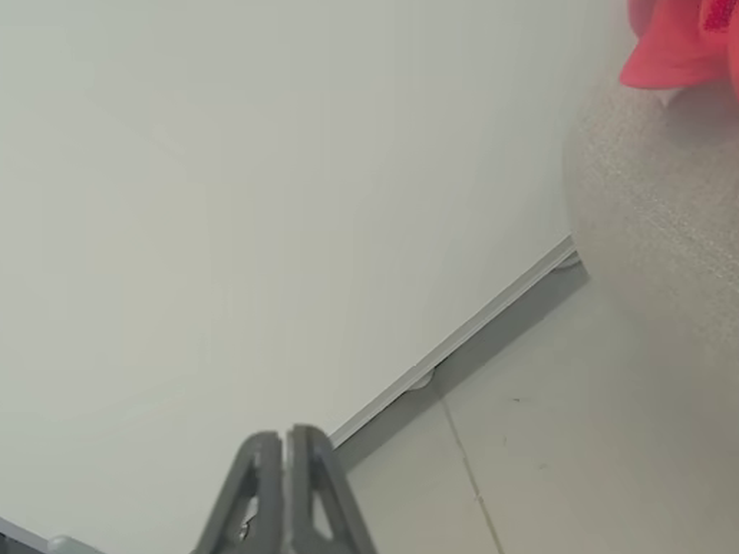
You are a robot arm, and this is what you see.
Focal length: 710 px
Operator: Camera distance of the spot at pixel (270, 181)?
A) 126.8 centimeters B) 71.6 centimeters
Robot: B) 71.6 centimeters
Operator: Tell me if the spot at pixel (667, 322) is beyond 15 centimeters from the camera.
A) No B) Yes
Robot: B) Yes
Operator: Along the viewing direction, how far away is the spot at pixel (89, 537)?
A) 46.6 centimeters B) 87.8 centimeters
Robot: B) 87.8 centimeters
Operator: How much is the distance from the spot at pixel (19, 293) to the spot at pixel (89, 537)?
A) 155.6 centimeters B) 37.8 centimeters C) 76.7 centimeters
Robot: B) 37.8 centimeters
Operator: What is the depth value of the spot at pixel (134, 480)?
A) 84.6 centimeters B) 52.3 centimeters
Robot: A) 84.6 centimeters
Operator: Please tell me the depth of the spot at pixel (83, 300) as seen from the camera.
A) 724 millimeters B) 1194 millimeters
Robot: A) 724 millimeters
